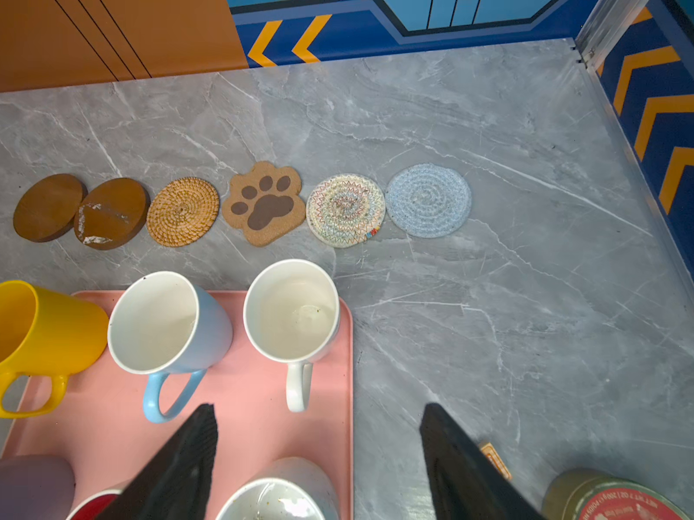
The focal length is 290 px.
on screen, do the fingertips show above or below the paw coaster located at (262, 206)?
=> Below.
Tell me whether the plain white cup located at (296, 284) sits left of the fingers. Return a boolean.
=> True
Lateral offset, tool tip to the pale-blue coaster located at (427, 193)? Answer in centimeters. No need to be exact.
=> 14 cm to the right.
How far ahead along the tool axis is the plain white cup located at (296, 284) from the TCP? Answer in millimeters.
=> 182 mm.
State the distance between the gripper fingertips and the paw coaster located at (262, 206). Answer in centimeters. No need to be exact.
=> 34 cm.
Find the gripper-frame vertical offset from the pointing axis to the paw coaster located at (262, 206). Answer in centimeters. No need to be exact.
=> 4 cm down.
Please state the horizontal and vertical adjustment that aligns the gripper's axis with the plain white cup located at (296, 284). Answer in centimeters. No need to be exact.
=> 2 cm to the left / 7 cm down.
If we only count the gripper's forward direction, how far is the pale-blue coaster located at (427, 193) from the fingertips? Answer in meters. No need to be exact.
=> 0.31 m.
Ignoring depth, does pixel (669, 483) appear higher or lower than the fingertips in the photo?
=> Lower.
